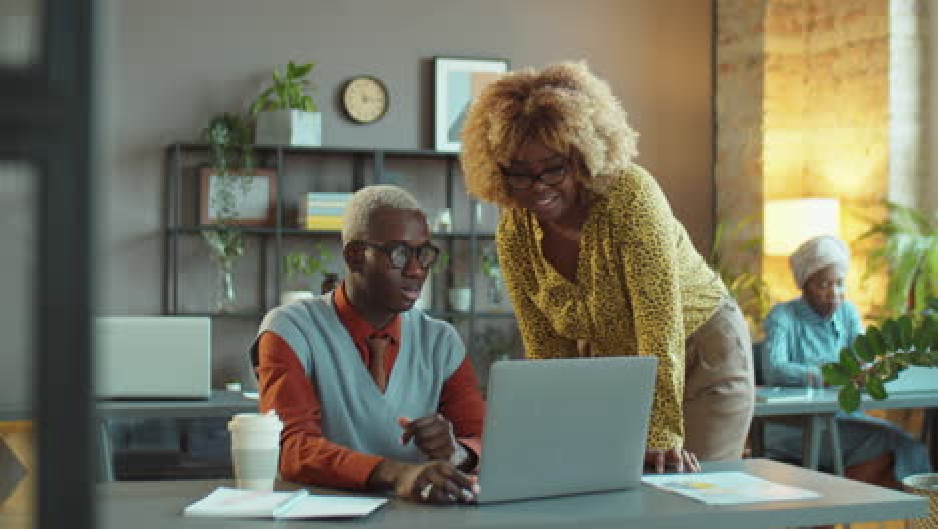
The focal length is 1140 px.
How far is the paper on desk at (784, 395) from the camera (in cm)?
419.3
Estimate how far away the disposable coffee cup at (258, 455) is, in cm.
178.3
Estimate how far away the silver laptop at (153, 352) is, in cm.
359.4
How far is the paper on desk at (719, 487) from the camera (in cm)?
185.2
